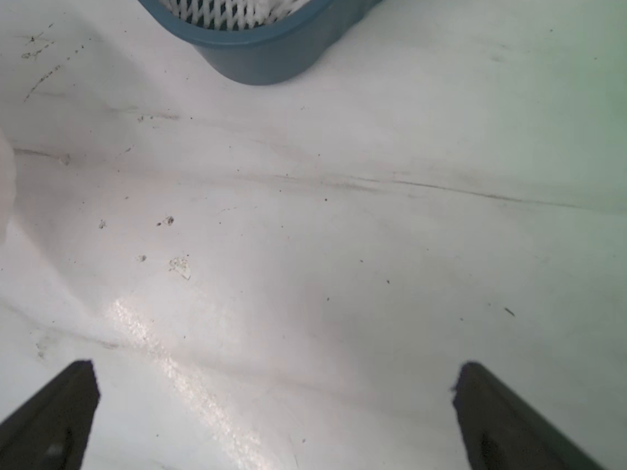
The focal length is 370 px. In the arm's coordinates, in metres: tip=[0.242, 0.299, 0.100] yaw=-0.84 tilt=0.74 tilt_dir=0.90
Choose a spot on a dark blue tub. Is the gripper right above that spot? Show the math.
Dark blue tub: at (259, 44)
Going straight down, the gripper lands at: (304, 342)
Error right in the image ≈ -0.011 m
Error up in the image ≈ 0.111 m
Image right, in the arm's axes = (cos(yaw), sin(yaw)) = (cos(-0.84), sin(-0.84)) = (0.667, -0.745)
Image up, in the arm's axes = (-sin(yaw), cos(yaw)) = (0.745, 0.667)
Move = error right × image right + error up × image up = -0.011 × (0.667, -0.745) + 0.111 × (0.745, 0.667) = (0.075, 0.082) m
Target = tip + move = (0.242, 0.299) + (0.075, 0.082) = (0.317, 0.381) m
Length of the move = √(0.075² + 0.082²) = 0.111 m
Lined up (within 0.02 m)? 0.111 ≥ 0.02, so no
